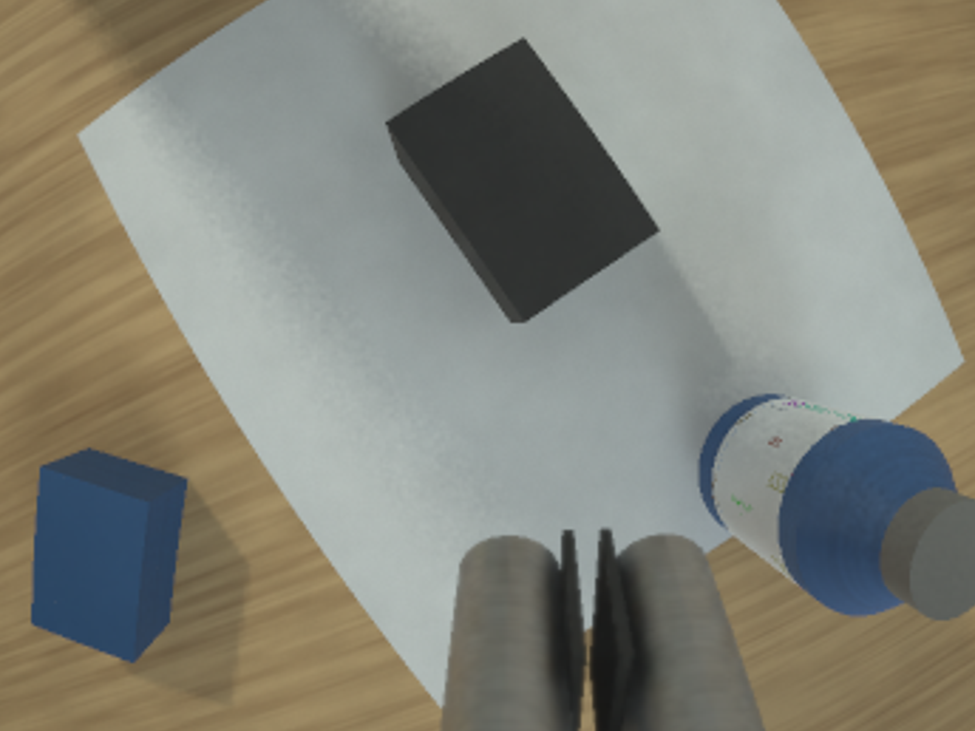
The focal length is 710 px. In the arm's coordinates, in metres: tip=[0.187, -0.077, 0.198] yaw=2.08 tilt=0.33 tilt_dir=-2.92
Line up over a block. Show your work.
Block: at (520, 179)
Where the gripper would land: (501, 426)
Error right in the picture ≈ 0.002 m
Error up in the picture ≈ 0.075 m
Picture right, in the arm's axes = (cos(yaw), sin(yaw)) = (cos(2.08), sin(2.08)) = (-0.487, 0.873)
Picture up, in the arm's axes = (-sin(yaw), cos(yaw)) = (-0.873, -0.487)
Move = error right × picture right + error up × picture up = 0.002 × (-0.487, 0.873) + 0.075 × (-0.873, -0.487) = (-0.066, -0.035) m
Target = tip + move = (0.187, -0.077) + (-0.066, -0.035) = (0.121, -0.112) m
Distance to move = √((-0.066)² + (-0.035)²) = 0.075 m
Already lined up (within 0.02 m)? 0.075 ≥ 0.02, so no
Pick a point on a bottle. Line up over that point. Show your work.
Bottle: at (848, 508)
Where the gripper would land: (501, 426)
Error right in the picture ≈ 0.081 m
Error up in the picture ≈ -0.009 m
Picture right, in the arm's axes = (cos(yaw), sin(yaw)) = (cos(2.08), sin(2.08)) = (-0.487, 0.873)
Picture up, in the arm's axes = (-sin(yaw), cos(yaw)) = (-0.873, -0.487)
Move = error right × picture right + error up × picture up = 0.081 × (-0.487, 0.873) + (-0.009) × (-0.873, -0.487) = (-0.032, 0.075) m
Target = tip + move = (0.187, -0.077) + (-0.032, 0.075) = (0.155, -0.002) m
Distance to move = √((-0.032)² + 0.075²) = 0.082 m
Already lined up (within 0.02 m)? 0.082 ≥ 0.02, so no
